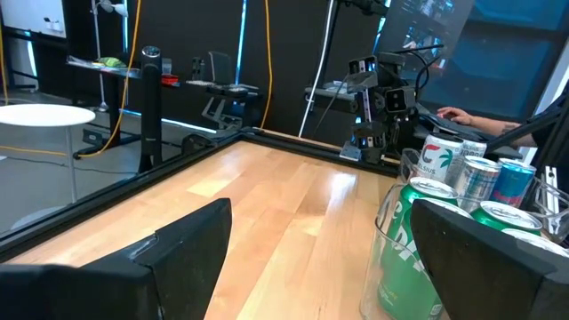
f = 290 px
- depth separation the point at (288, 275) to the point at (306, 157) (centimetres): 42.1
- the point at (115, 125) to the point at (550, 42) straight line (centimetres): 397.7
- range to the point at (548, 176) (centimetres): 63.2
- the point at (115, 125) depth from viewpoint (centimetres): 274.8
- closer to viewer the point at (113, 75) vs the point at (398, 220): point at (398, 220)
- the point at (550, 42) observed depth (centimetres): 244.0
